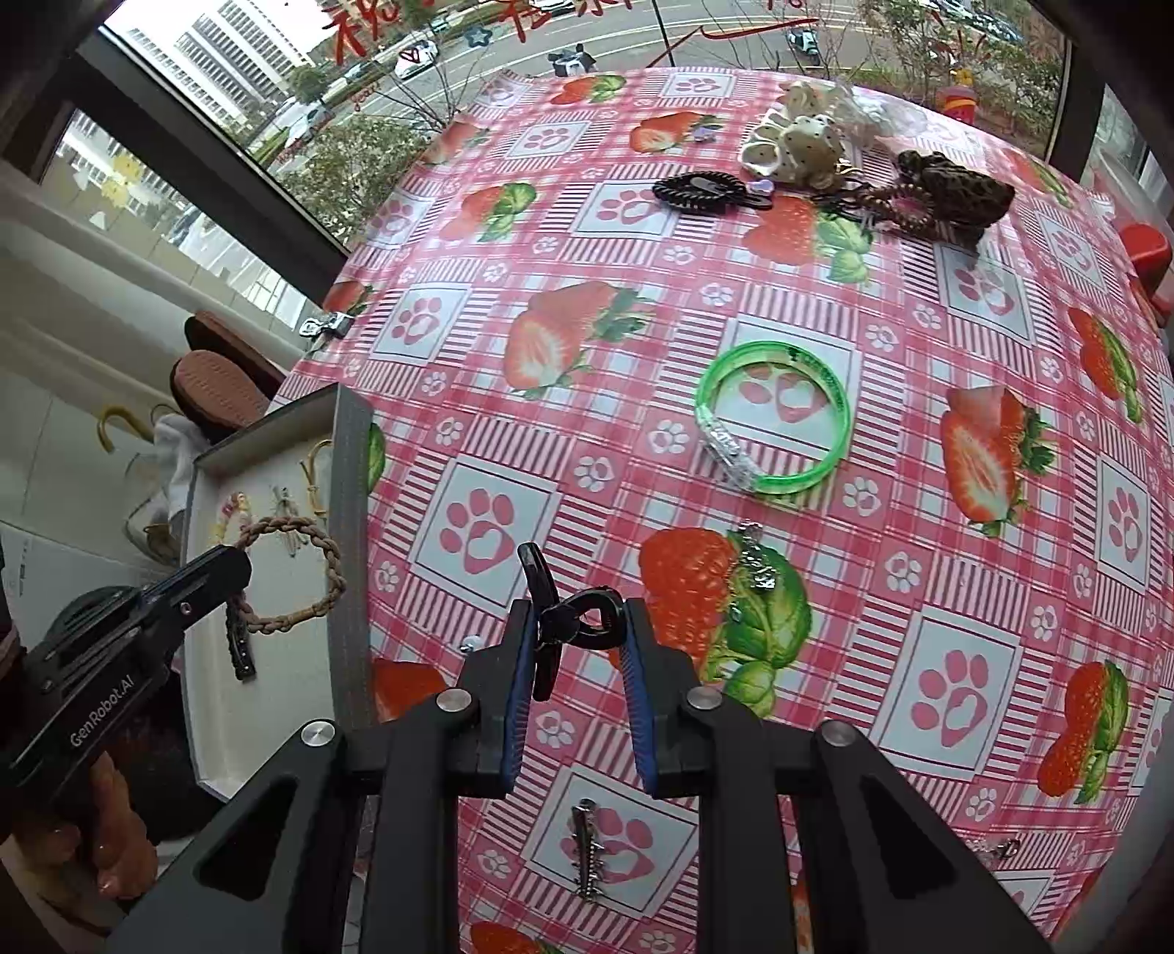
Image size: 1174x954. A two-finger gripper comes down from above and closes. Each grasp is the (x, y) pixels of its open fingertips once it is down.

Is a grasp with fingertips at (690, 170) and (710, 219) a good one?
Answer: Yes

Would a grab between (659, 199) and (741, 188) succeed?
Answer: No

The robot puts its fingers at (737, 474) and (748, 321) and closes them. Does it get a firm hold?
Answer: No

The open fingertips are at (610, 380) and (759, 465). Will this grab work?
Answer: No

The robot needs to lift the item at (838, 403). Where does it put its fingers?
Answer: [[684, 398], [858, 437]]

